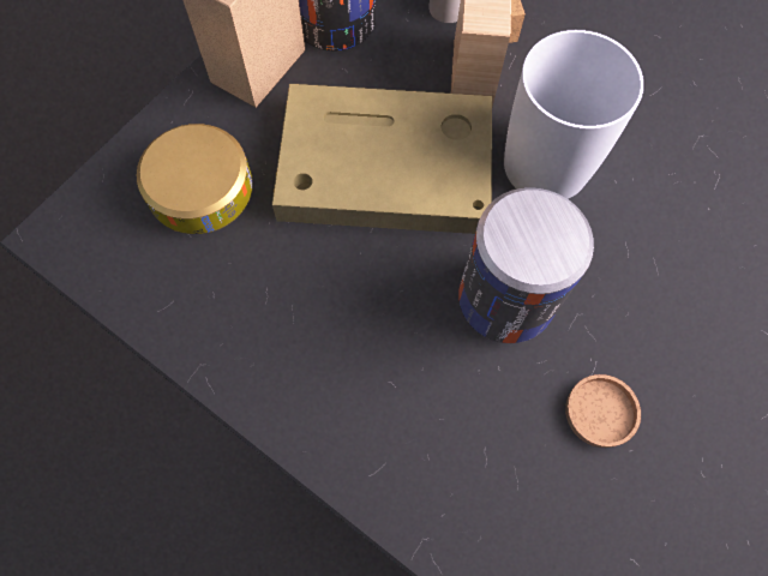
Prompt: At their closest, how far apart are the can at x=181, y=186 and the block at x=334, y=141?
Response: 2.3 cm

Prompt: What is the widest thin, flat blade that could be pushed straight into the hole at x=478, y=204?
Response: 0.9 cm

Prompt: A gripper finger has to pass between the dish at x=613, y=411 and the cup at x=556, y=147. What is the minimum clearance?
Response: 14.7 cm

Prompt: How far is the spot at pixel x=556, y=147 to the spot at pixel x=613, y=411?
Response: 19.4 cm

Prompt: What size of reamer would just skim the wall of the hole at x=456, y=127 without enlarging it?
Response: 2.5 cm

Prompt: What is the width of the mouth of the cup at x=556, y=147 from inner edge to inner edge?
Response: 7.9 cm

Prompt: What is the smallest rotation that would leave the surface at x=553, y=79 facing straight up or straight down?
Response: 88°

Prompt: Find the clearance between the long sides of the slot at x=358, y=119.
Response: 1.1 cm

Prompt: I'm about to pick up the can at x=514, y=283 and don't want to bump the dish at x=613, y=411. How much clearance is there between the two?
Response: 4.5 cm

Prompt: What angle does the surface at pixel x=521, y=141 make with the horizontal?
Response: 88°

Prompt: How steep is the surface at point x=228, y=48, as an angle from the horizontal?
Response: 90°

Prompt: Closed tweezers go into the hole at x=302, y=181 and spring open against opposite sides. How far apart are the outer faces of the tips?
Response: 1.5 cm

